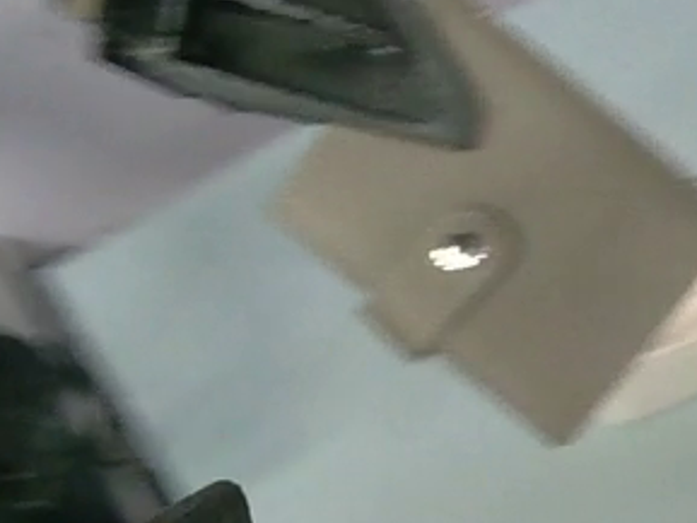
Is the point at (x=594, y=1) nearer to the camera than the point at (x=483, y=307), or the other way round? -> point at (x=483, y=307)
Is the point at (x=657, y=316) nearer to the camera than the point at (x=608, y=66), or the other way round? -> point at (x=657, y=316)
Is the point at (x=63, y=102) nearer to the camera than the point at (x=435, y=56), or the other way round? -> point at (x=435, y=56)
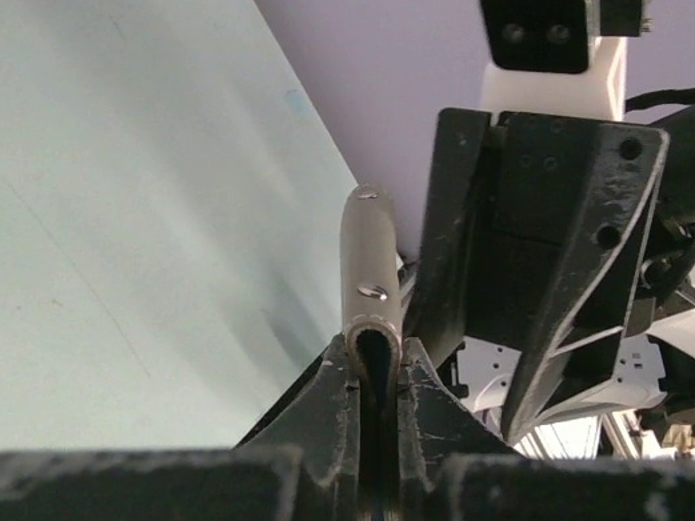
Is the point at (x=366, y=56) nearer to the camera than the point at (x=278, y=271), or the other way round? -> point at (x=278, y=271)
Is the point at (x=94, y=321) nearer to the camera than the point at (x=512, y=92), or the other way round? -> point at (x=512, y=92)
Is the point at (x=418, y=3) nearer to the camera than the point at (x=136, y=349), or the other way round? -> point at (x=136, y=349)
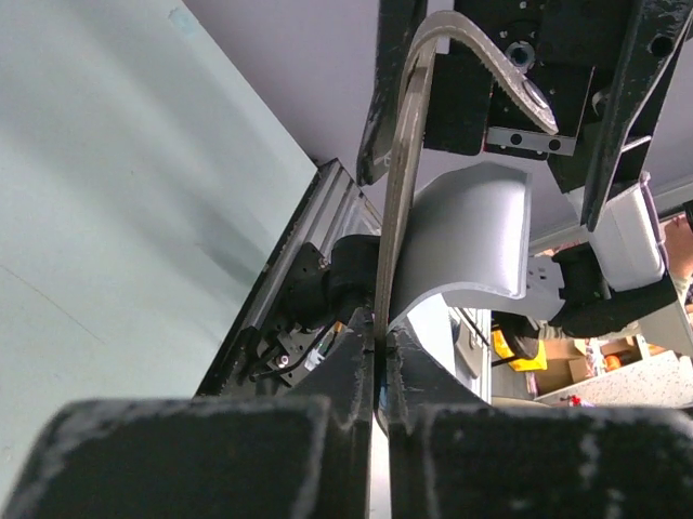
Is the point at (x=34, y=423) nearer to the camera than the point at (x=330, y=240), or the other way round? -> point at (x=34, y=423)
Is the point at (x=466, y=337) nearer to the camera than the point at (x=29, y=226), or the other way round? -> point at (x=29, y=226)
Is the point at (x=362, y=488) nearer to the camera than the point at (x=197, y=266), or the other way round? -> point at (x=362, y=488)
